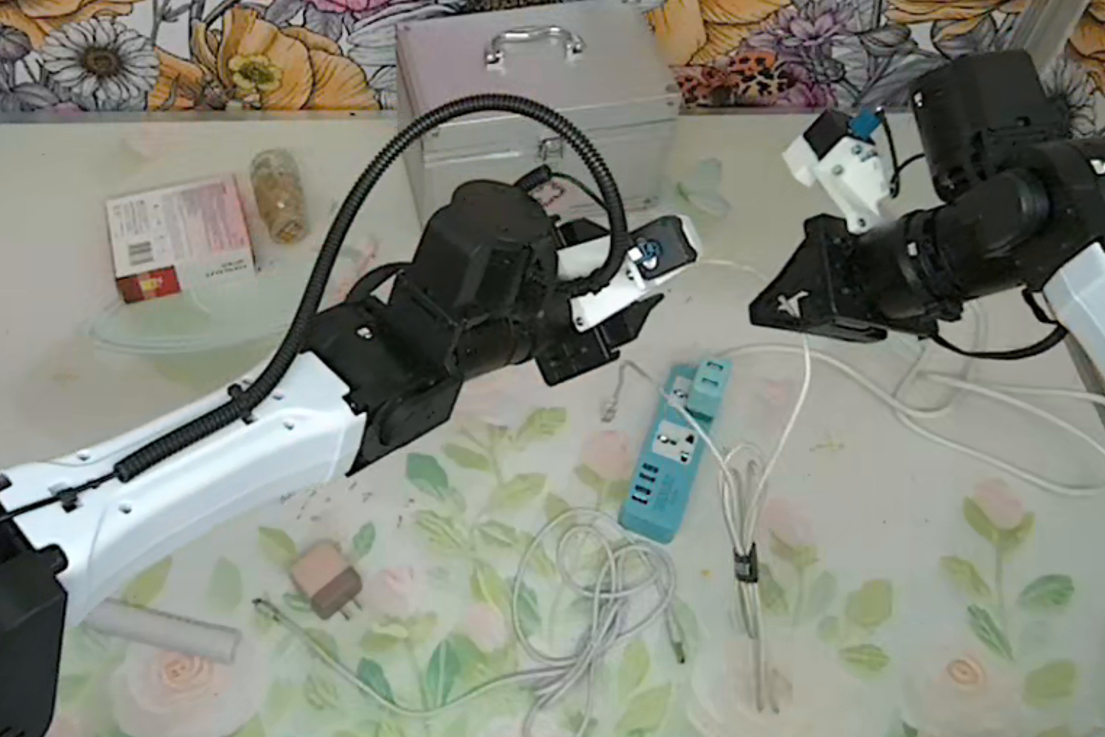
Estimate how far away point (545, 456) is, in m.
0.972
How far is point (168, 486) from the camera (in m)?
0.500
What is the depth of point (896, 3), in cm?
117.1
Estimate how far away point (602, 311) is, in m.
0.684
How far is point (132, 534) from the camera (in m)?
0.484
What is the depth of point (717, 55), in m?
1.219
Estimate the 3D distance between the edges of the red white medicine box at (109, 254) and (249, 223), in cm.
13.8
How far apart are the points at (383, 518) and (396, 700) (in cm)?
14.8
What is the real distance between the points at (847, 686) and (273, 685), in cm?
44.3
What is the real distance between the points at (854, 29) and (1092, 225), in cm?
74.0
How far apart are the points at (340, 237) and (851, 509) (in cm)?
56.9
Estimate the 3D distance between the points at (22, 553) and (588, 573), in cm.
56.1
